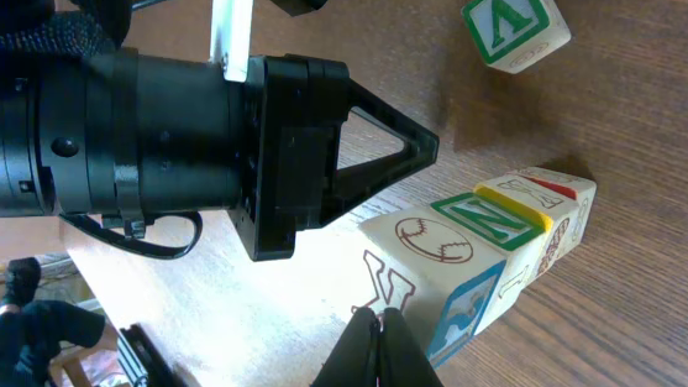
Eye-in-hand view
Input: I need the offset from my fingertips to the cube @ (519, 29) along my own left/right, up/down and forward/back axes.
A) right: 0.057 m, down: 0.060 m and forward: 0.101 m
B) left: 0.057 m, down: 0.060 m and forward: 0.101 m
C) left: 0.057 m, up: 0.060 m and forward: 0.101 m
D) right: 0.057 m, up: 0.060 m and forward: 0.101 m
Output: D
